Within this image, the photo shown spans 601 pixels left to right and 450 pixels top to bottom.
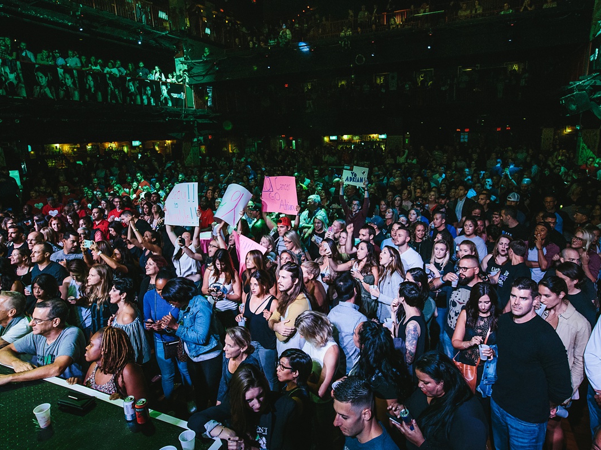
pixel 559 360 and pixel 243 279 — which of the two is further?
pixel 243 279

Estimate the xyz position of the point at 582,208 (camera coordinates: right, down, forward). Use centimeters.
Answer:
(451, -26, 593)

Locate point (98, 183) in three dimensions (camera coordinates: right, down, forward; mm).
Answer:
(-7766, -1594, 14652)

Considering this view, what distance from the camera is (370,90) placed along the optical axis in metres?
19.8

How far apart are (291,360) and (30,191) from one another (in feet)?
46.6

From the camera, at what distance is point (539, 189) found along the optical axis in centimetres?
976

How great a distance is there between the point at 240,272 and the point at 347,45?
53.2 ft

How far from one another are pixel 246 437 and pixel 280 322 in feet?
3.79

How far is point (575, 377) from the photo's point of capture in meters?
3.17

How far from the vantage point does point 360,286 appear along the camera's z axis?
4.49 m

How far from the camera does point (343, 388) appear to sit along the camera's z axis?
2.27m

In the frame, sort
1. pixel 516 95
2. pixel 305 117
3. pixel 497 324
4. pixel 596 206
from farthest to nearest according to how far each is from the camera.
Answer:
pixel 305 117, pixel 516 95, pixel 596 206, pixel 497 324

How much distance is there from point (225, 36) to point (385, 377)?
26.2m

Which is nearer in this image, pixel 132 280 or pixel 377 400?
pixel 377 400

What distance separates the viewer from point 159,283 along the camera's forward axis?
412 centimetres

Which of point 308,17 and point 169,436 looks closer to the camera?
point 169,436

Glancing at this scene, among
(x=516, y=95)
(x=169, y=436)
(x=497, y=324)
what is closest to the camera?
(x=169, y=436)

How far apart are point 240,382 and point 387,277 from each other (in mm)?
2408

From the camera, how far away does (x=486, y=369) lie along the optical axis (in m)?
3.01

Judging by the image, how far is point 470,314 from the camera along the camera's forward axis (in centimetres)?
330

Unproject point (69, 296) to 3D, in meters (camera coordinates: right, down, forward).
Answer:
(-2.87, 0.89, 4.74)

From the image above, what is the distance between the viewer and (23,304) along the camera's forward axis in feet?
12.9

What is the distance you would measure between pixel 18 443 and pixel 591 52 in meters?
17.8
